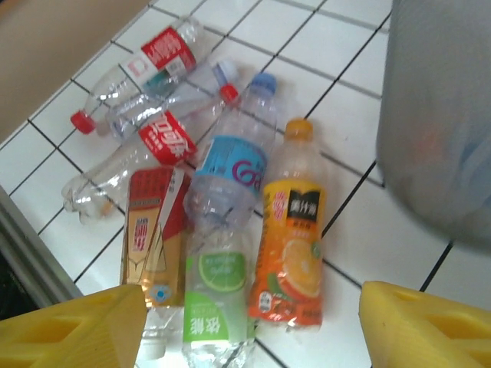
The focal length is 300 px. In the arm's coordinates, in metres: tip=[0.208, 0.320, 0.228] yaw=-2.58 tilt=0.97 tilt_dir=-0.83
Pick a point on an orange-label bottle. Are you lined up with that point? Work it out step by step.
Orange-label bottle: pixel (285, 293)
Going straight down, the gripper lands at: (303, 326)
Gap right in the image ≈ -0.011 m
Gap up in the image ≈ 0.024 m
Image right, in the arm's axes = (cos(yaw), sin(yaw)) = (cos(-2.58), sin(-2.58)) = (-0.846, -0.533)
Image up, in the arm's axes = (-sin(yaw), cos(yaw)) = (0.533, -0.846)
Move = gap right × image right + gap up × image up = -0.011 × (-0.846, -0.533) + 0.024 × (0.533, -0.846) = (0.022, -0.014) m
New position = tip + move = (0.208, 0.320) + (0.022, -0.014) = (0.230, 0.306) m
Distance to move = √(0.022² + (-0.014)²) = 0.026 m
Lined up (within 0.02 m)? 0.026 ≥ 0.02, so no
